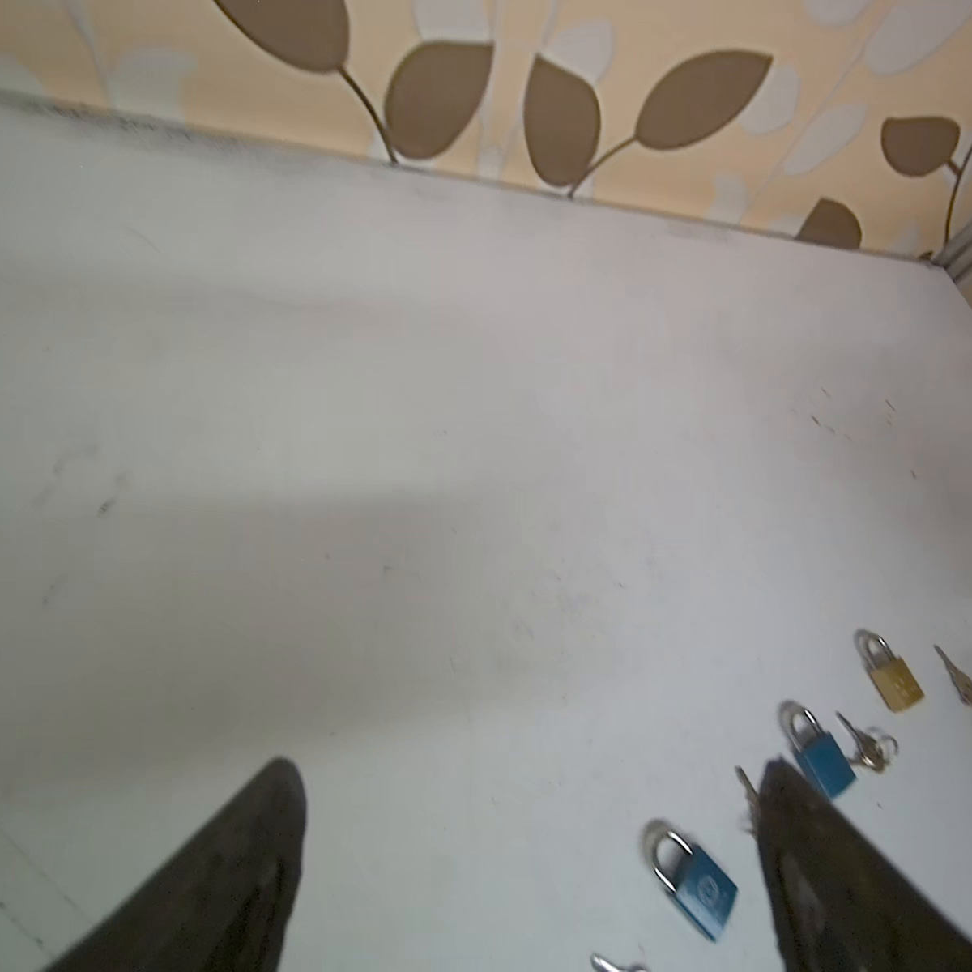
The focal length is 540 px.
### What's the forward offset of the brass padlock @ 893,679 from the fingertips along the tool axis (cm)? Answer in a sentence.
In the gripper's forward direction, the gap from the tips to the brass padlock @ 893,679 measures 17.8 cm.

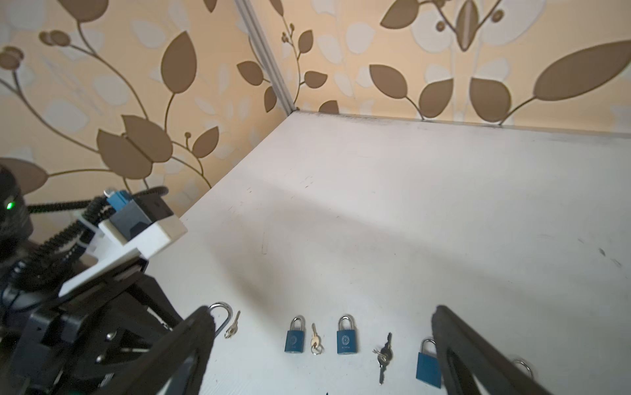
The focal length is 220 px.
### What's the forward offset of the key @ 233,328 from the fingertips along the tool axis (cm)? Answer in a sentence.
In the gripper's forward direction, the gap from the tips to the key @ 233,328 measures 16.8 cm.

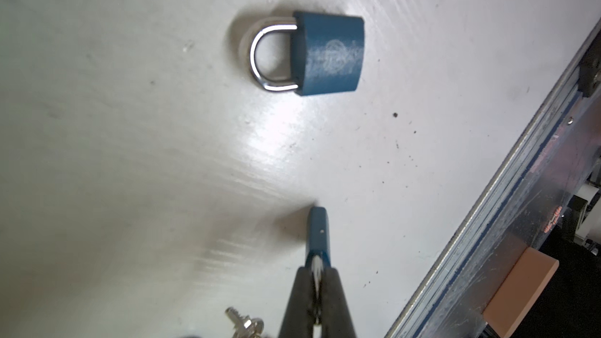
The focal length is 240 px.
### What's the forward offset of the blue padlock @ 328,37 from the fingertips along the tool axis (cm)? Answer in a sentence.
In the gripper's forward direction, the gap from the tips to the blue padlock @ 328,37 measures 2.3 cm.

